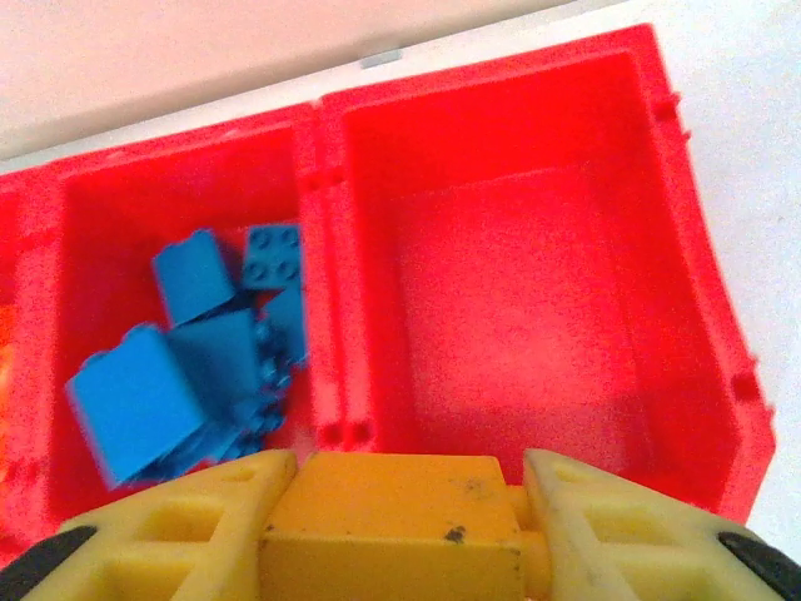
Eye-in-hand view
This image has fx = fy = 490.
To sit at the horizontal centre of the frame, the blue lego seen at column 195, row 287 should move right.
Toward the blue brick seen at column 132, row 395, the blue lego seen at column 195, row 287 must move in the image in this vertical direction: down.
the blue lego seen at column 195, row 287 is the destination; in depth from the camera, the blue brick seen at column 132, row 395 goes farther
